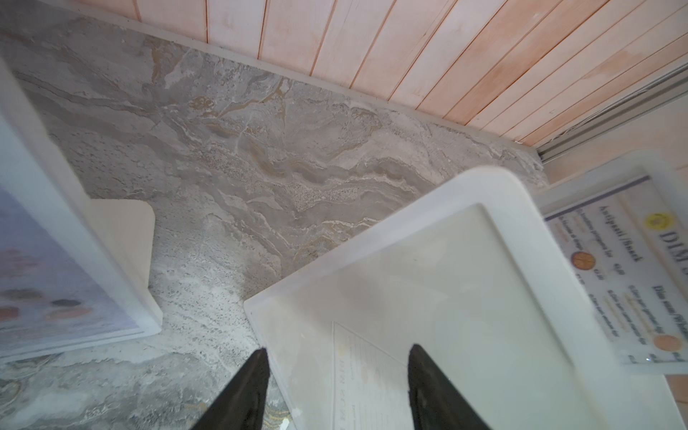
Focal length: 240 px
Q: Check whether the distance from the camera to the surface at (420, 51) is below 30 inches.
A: yep
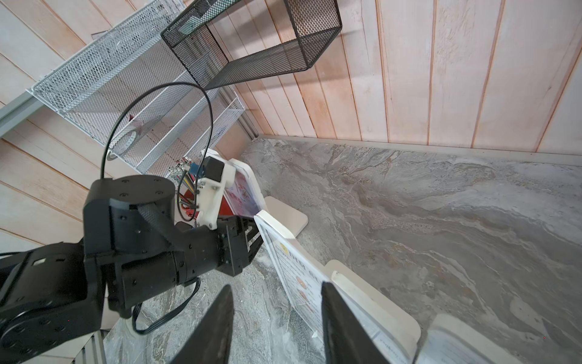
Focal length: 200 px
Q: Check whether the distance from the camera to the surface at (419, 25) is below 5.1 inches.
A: nope
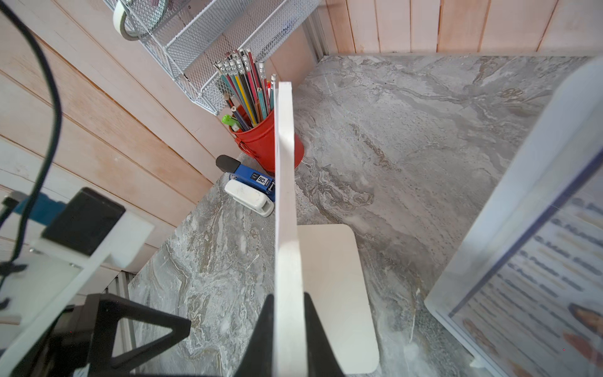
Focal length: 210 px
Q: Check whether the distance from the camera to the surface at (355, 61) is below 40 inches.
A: yep
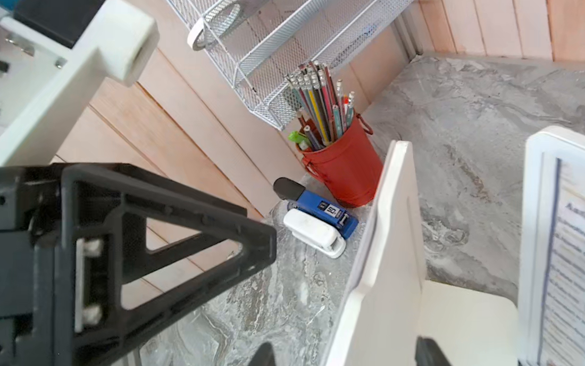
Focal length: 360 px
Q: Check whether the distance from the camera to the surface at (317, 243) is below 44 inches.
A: yep
